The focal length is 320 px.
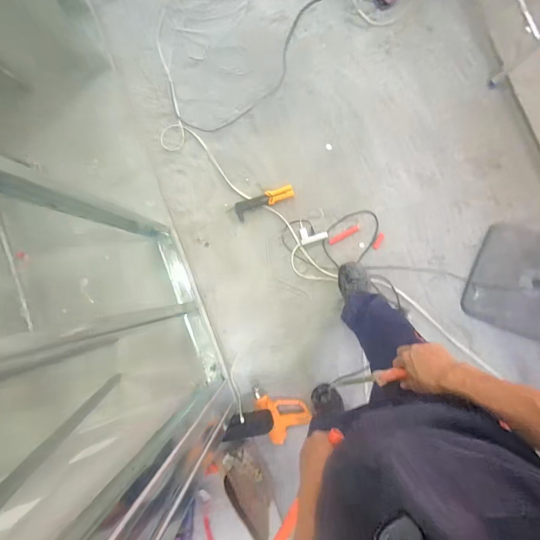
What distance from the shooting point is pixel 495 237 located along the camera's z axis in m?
1.33

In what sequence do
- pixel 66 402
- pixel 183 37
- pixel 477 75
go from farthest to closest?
pixel 66 402, pixel 183 37, pixel 477 75

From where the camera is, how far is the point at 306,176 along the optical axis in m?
1.40

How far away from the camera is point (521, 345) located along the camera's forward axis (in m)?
1.33

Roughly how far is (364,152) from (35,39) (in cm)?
154.6

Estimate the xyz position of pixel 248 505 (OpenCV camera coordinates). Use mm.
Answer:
(-79, 870, 1189)

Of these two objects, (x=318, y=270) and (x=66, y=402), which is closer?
(x=318, y=270)

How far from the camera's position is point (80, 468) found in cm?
93.7

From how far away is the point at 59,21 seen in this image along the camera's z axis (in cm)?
144.6

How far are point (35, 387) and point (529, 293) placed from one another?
90.51 inches

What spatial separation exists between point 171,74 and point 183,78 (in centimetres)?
6.3

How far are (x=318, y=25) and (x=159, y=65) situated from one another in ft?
2.54

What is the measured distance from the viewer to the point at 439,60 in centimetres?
134.8

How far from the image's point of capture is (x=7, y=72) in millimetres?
1405

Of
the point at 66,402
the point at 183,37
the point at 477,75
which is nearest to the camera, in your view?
the point at 477,75

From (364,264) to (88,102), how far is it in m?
1.54

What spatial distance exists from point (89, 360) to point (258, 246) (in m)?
1.22

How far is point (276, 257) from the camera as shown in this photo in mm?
1420

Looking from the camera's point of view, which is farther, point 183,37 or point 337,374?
point 183,37

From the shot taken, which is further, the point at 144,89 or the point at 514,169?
the point at 144,89

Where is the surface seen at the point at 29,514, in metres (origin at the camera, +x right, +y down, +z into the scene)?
(-0.549, 0.559, 0.736)

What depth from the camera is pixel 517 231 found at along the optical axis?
137.7 centimetres

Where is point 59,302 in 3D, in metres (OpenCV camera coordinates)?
(-1.109, 0.174, 1.696)
